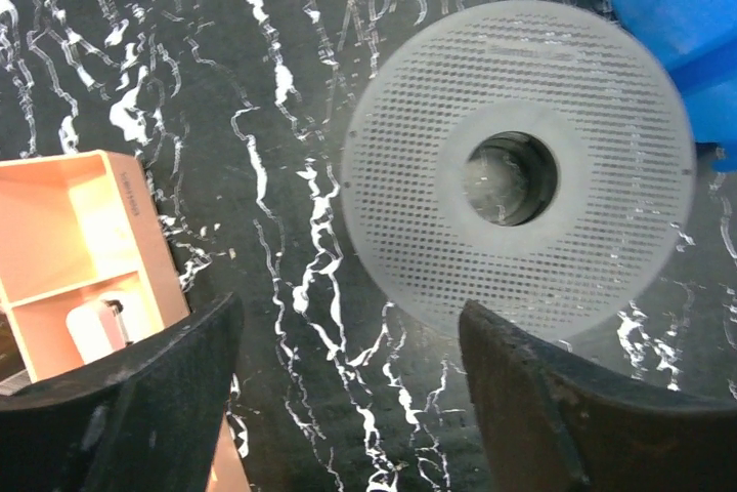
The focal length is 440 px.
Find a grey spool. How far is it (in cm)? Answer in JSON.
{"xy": [520, 72], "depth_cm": 24.9}
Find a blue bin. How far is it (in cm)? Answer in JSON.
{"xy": [722, 41], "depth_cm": 22.3}
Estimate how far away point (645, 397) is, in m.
0.066
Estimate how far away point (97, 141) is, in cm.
34.6
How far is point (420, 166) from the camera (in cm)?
25.9
